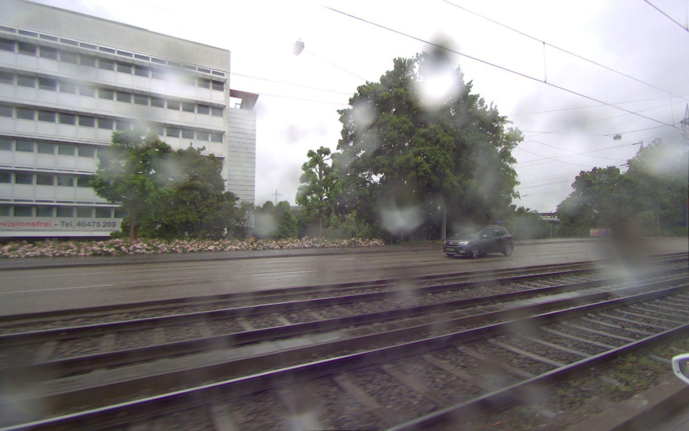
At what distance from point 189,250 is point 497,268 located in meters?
15.6

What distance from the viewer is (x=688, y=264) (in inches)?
556

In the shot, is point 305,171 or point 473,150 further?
point 473,150

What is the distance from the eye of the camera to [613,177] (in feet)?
186

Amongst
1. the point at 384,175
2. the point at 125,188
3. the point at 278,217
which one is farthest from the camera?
the point at 278,217

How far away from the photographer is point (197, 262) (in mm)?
14367

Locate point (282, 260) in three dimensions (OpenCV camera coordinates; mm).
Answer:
(-2621, 1665, 14370)

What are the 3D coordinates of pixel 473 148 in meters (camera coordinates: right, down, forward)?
(10.24, -5.39, 28.74)

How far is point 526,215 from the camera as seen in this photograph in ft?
132

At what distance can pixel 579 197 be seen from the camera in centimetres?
6183

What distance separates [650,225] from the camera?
51100mm

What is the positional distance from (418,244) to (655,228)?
52296 millimetres

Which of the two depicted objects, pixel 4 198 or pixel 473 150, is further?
pixel 4 198

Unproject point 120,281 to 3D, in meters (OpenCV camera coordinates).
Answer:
(-6.00, 1.61, 9.35)

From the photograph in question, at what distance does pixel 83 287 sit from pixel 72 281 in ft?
2.77

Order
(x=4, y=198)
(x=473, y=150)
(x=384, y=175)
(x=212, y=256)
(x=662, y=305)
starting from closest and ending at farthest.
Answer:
(x=662, y=305), (x=212, y=256), (x=384, y=175), (x=473, y=150), (x=4, y=198)

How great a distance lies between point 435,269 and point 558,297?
4429 mm

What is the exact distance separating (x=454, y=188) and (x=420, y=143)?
4.23 m

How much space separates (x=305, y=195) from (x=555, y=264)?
1536cm

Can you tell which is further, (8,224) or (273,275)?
(8,224)

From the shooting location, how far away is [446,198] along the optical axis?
92.4 ft

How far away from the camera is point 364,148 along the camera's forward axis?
115ft

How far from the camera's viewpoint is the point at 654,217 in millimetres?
52304
